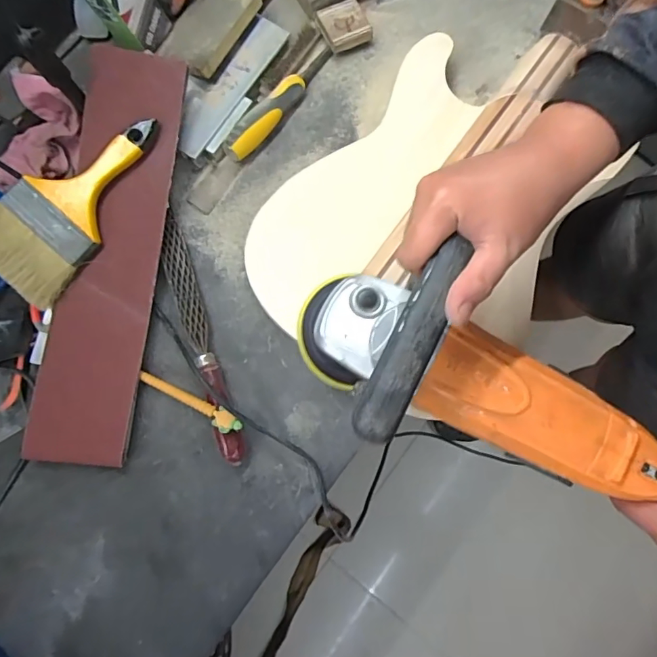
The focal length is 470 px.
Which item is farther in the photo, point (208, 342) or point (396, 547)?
point (396, 547)

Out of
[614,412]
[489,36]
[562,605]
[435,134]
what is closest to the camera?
[614,412]

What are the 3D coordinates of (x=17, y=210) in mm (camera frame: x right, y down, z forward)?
(-318, -121, 476)

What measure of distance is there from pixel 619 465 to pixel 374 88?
48.5 cm

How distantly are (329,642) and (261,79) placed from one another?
4.122 feet

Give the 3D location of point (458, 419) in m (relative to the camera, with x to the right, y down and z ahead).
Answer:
(0.104, 0.072, 0.388)

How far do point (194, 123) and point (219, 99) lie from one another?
0.04 metres

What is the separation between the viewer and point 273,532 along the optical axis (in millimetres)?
519

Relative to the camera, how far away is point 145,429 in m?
0.53

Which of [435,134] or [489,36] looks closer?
[435,134]

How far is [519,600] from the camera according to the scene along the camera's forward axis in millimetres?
1299

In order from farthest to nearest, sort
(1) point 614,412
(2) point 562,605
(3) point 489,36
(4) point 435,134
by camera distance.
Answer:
(2) point 562,605, (3) point 489,36, (4) point 435,134, (1) point 614,412

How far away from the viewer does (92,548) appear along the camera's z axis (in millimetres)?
519

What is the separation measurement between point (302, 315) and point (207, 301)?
0.398 ft

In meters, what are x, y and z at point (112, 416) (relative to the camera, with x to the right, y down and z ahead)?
(-0.234, 0.093, 0.522)

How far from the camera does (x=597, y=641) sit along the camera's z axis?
126.4cm

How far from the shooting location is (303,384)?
540 millimetres

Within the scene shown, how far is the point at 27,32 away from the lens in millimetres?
396

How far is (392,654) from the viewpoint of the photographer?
48.56 inches

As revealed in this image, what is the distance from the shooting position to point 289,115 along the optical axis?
1.852 feet

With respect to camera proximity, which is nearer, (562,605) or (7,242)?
(7,242)

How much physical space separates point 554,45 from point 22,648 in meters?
0.90

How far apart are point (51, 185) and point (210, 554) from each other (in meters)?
0.42
